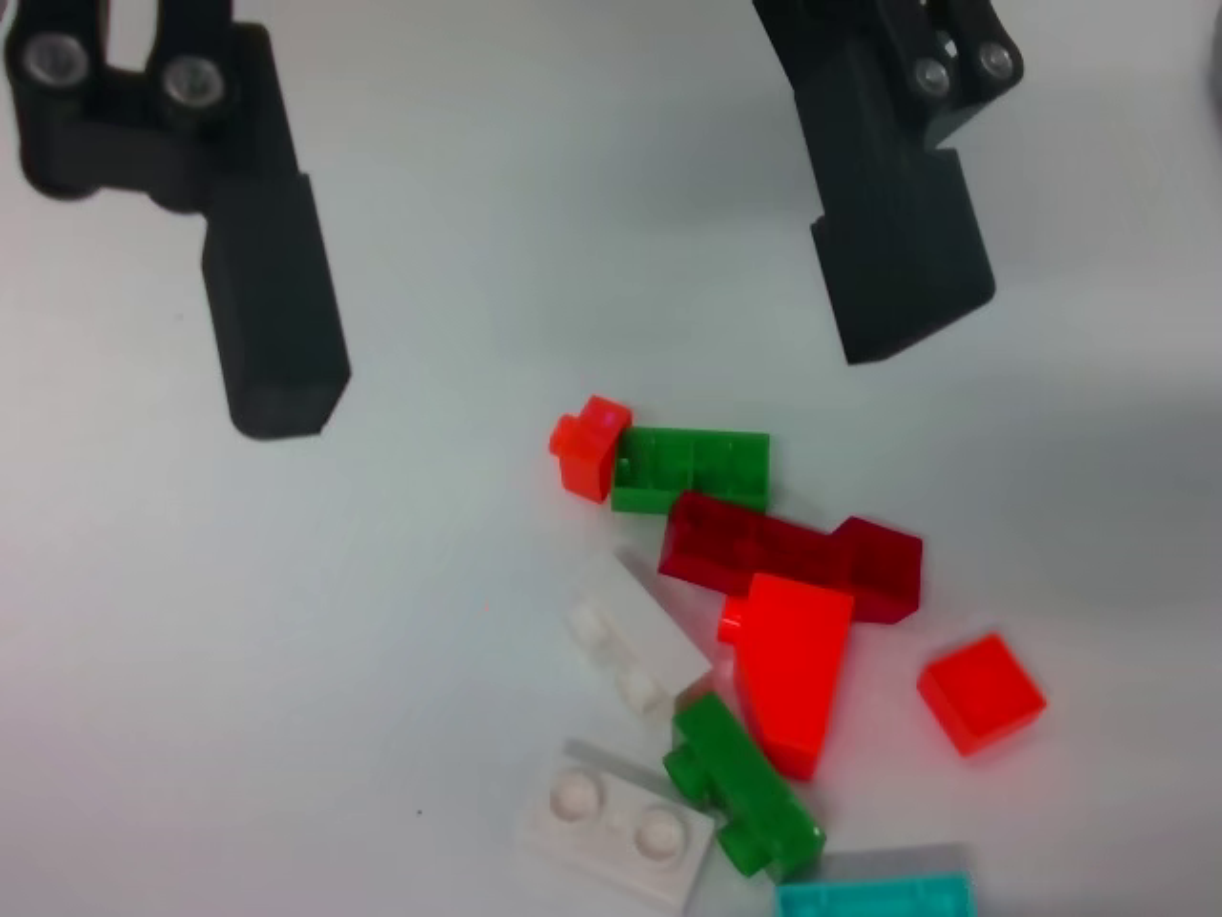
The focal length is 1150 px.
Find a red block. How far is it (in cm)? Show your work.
Location: (978, 688)
Endpoints: (937, 720), (1020, 668)
Span in the image = √((1020 - 937)² + (720 - 668)²) = 98 px
True span ≈ 1.7 cm
Distance from the camera = focal length × true span / span in the image = 1150 × 1.7 / 98 = 19.9 cm
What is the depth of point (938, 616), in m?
0.226
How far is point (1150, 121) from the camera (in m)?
0.292
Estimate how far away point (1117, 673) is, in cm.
21.9
